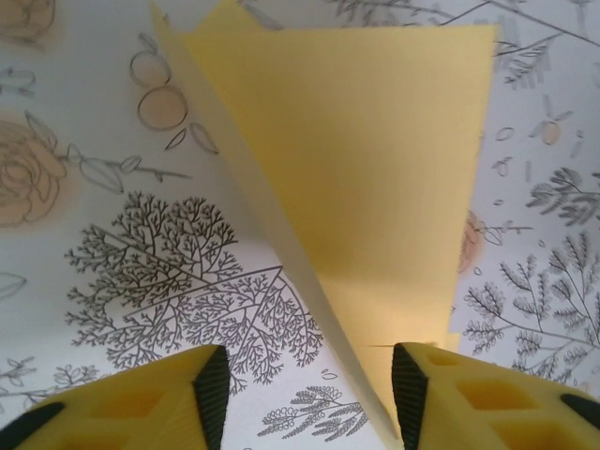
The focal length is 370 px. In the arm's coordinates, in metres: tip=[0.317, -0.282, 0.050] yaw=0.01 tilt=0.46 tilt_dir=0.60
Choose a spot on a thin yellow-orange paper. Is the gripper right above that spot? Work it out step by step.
Thin yellow-orange paper: pixel (344, 130)
Spot straight below the gripper: (271, 309)
Gap right in the image ~ 0.024 m
Gap up in the image ~ 0.059 m
Image right, in the arm's axes = (cos(yaw), sin(yaw)) = (cos(0.01), sin(0.01)) = (1.000, 0.010)
Image up, in the arm's axes = (-sin(yaw), cos(yaw)) = (-0.010, 1.000)
Move = gap right * image right + gap up * image up = 0.024 * (1.000, 0.010) + 0.059 * (-0.010, 1.000) = (0.023, 0.059) m
Target = tip + move = (0.317, -0.282) + (0.023, 0.059) = (0.340, -0.223) m
Distance to move = sqrt(0.023**2 + 0.059**2) = 0.063 m
Lined up (within 0.02 m)? 0.063 >= 0.02, so no
